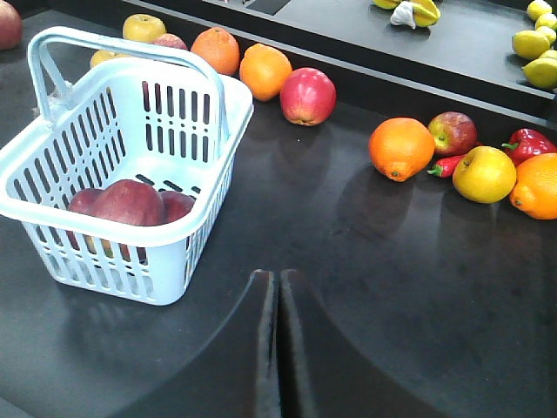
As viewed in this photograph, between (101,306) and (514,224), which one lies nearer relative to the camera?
(101,306)

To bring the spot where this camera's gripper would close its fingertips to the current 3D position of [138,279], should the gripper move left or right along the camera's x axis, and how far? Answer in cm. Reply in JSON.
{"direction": "left", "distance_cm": 13.4}

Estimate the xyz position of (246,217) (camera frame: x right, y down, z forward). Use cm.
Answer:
(-4.0, 3.0, 57.7)

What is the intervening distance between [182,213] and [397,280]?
26.9 centimetres

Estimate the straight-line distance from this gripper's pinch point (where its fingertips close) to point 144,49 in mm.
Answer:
312

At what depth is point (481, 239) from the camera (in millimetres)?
595

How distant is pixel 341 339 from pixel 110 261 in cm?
36.9

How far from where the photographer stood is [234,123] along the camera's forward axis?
47.4cm

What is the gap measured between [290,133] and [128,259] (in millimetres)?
393

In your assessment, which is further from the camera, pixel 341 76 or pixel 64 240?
pixel 341 76

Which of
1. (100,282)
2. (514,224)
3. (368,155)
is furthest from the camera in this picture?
(368,155)

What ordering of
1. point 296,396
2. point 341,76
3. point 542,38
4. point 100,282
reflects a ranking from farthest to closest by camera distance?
1. point 542,38
2. point 341,76
3. point 100,282
4. point 296,396

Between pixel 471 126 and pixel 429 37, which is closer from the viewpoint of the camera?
pixel 471 126

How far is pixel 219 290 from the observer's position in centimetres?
48.8

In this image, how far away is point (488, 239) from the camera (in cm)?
59.6

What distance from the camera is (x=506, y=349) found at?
1.556 feet

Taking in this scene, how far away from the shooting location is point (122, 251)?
0.400 meters

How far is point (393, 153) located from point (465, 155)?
14.1 cm

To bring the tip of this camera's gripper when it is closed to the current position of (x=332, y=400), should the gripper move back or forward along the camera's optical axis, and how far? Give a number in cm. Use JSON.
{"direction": "back", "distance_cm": 5.8}

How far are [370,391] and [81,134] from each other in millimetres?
494

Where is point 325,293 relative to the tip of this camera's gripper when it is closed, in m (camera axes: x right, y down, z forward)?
(0.057, 0.085, 0.381)

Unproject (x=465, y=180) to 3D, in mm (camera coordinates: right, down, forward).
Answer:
(268, -20, 620)

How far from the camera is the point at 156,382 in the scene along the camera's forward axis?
408 mm

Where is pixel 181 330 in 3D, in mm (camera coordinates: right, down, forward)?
(-98, 140, 448)

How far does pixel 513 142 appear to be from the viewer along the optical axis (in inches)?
27.25

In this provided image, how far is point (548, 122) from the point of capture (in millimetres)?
710

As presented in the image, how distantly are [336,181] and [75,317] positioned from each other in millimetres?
388
